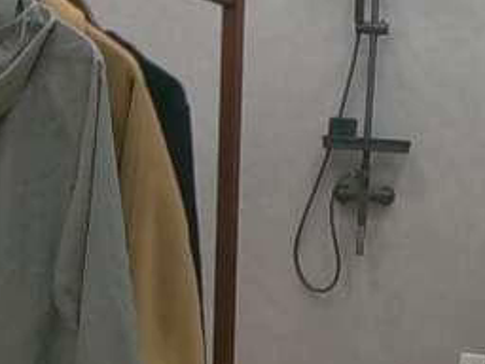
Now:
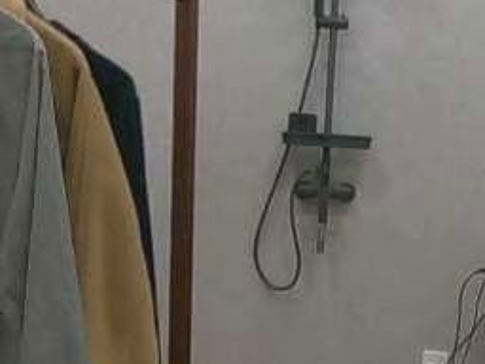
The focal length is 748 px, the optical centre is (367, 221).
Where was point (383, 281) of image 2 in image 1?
[421, 284]
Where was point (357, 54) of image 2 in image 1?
[396, 59]
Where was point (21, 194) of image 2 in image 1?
[80, 196]
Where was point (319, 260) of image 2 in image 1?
[358, 262]
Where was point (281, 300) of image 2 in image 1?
[320, 301]
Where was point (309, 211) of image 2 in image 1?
[349, 214]
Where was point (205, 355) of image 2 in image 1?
[247, 355]
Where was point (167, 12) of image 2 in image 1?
[214, 20]
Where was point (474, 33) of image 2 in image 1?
out of view
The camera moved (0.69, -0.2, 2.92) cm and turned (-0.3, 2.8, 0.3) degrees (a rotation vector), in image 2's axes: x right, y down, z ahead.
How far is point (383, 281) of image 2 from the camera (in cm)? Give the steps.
Match in image 1: (421, 284)
Lens distortion: small
Corrected for the turn = (421, 284) rotated by (0.3, -2.8, -0.3) degrees = (385, 280)
Disparity in x = 385 - 383 = 2 px, too small to triangulate
Estimated depth ≈ 246.4 cm
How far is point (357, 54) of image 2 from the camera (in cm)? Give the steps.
Match in image 1: (396, 59)
Lens distortion: small
Corrected for the turn = (396, 59) rotated by (0.3, -2.8, -0.3) degrees = (359, 55)
Disparity in x = 359 - 357 = 2 px, too small to triangulate
Estimated depth ≈ 238.8 cm
